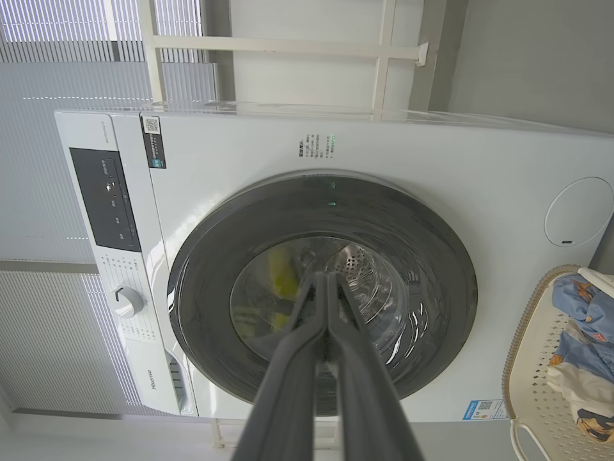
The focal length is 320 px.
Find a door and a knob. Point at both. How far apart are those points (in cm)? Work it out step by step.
Door: pixel (419, 255), depth ≈ 42.9 cm
Knob: pixel (128, 301), depth ≈ 49.7 cm
Difference in the image plane ≈ 44.5 cm
Depth difference = 49.7 − 42.9 = 6.8 cm
Straight-line distance = √(difference in the image plane² + depth difference²) = √(44.5² + 6.8²) = 45.0 cm
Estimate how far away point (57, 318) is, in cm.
168.7
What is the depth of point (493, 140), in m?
0.397
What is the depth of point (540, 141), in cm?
40.0
